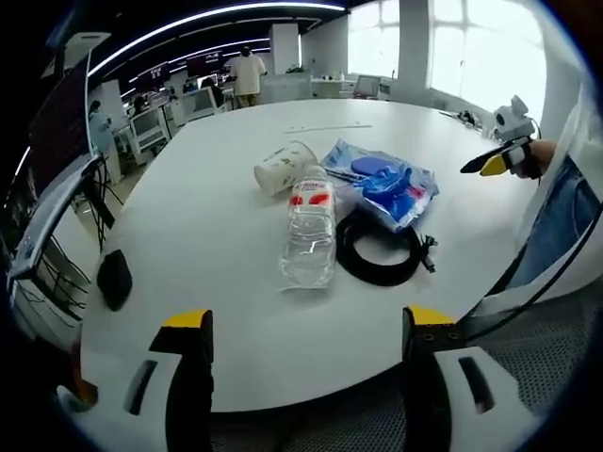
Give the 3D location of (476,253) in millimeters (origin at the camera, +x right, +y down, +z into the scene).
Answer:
(244, 44, 208)

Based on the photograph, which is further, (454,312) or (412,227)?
(412,227)

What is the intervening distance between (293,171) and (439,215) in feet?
0.789

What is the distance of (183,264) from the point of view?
215 millimetres

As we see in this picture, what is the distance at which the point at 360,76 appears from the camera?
2509mm

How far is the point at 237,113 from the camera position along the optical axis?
822 mm

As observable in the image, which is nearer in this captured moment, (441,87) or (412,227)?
(412,227)

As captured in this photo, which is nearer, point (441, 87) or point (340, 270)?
point (340, 270)

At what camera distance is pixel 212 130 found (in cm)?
64.1

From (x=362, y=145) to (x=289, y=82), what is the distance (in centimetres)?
142.5

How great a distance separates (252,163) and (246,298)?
0.298 meters

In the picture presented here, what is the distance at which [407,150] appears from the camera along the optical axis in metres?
0.450

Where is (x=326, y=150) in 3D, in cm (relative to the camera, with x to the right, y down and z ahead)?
(4.2, -16.8, 43.4)

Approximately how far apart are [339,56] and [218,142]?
508.6cm

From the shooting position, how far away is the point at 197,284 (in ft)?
0.638

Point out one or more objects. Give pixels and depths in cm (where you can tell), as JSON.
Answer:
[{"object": "clear plastic bottle", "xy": [309, 234]}, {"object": "coiled black cable", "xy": [380, 251]}, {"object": "paper cup", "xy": [282, 166], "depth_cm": 27.7}, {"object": "white bench", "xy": [198, 226], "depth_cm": 26.4}]

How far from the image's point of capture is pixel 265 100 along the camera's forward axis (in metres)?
1.454

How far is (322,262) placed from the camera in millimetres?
193
